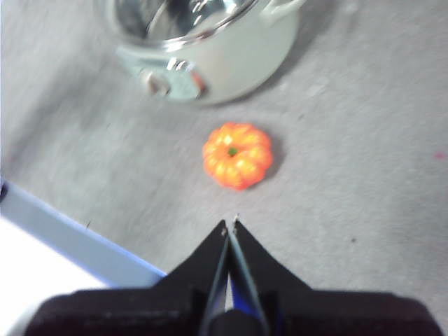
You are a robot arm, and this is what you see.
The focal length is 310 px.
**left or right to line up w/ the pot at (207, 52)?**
left

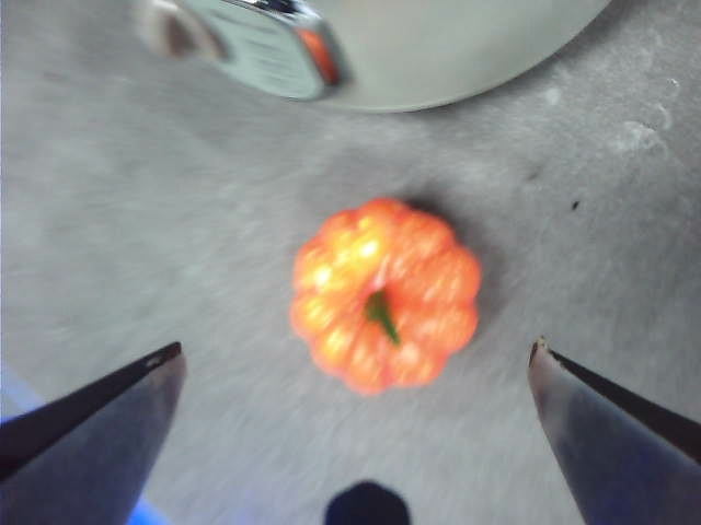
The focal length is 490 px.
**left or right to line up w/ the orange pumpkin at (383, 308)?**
right

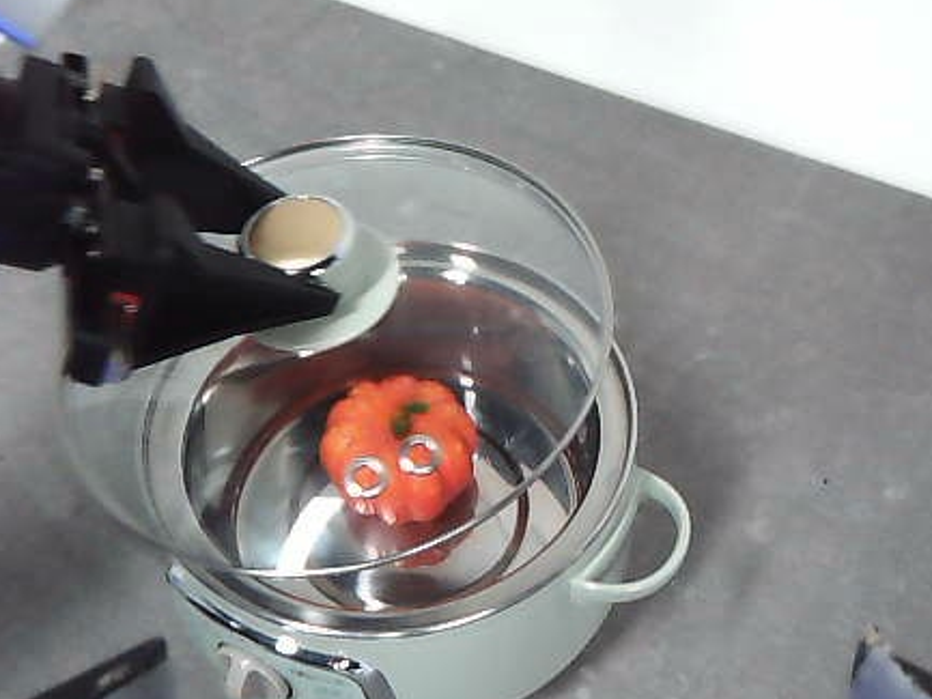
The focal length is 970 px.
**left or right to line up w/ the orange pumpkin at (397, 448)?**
left

